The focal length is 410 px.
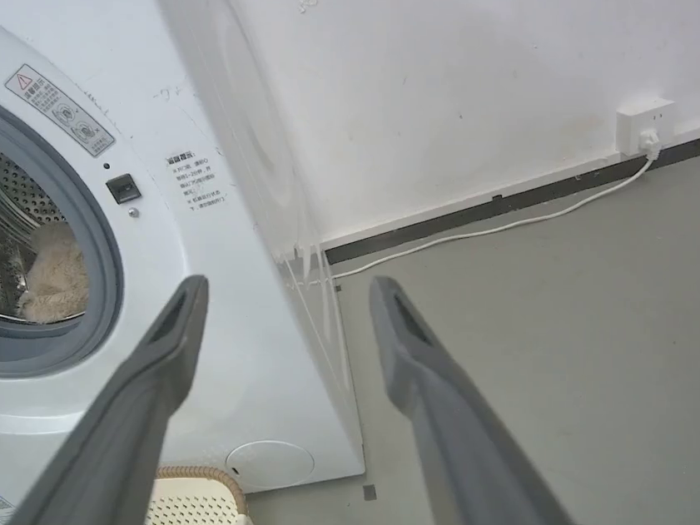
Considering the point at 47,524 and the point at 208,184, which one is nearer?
the point at 47,524

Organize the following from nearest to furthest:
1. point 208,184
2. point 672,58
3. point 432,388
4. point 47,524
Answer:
point 47,524
point 432,388
point 208,184
point 672,58

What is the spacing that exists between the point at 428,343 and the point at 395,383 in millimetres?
11

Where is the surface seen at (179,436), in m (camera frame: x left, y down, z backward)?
(0.205, 0.211, -0.461)

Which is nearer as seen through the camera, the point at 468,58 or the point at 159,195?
the point at 159,195

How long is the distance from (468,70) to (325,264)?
45.7cm

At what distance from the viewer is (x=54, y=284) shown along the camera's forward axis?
19.65 inches

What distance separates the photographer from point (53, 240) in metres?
0.550

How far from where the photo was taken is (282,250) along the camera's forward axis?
15.67 inches

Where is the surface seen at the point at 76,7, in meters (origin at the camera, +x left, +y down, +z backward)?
(0.172, -0.164, -0.228)

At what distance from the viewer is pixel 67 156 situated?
29.3 centimetres

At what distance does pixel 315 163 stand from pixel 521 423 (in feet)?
1.948

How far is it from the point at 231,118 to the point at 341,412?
13.59 inches

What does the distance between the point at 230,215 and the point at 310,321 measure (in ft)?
0.586

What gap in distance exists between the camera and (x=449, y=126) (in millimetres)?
860

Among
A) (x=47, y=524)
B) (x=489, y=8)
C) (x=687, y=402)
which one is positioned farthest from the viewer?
(x=489, y=8)

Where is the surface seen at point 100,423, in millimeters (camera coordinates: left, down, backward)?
(42, 27, -62)

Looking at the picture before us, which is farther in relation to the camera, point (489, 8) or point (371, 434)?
point (489, 8)

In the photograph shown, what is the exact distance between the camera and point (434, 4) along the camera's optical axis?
0.739 m

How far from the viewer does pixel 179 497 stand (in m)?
0.484

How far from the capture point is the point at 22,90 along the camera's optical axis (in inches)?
10.28

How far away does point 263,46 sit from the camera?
72.8cm

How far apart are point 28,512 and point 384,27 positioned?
84.1cm
